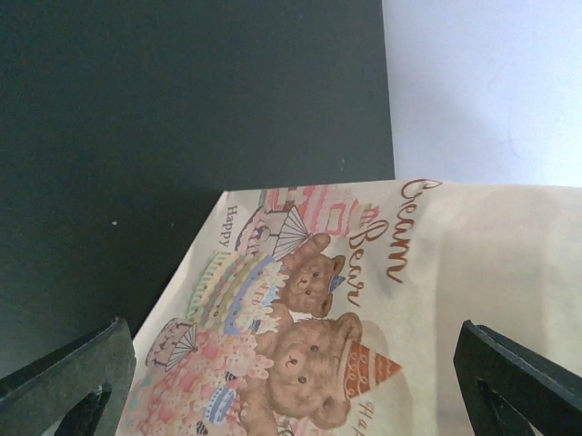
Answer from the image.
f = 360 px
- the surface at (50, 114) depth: 21.3 centimeters
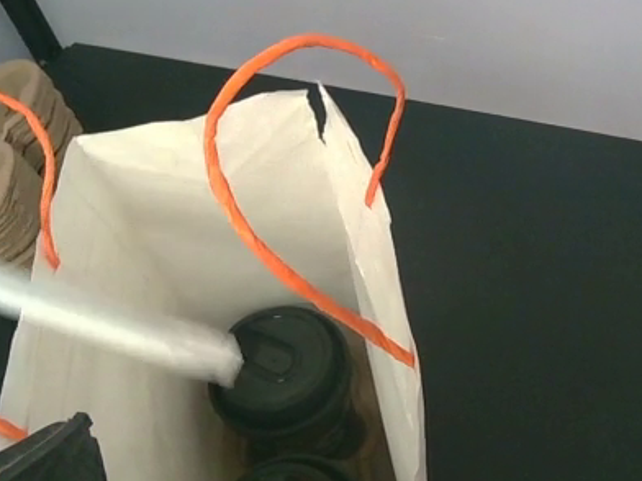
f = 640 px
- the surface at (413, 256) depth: 55.8 centimeters
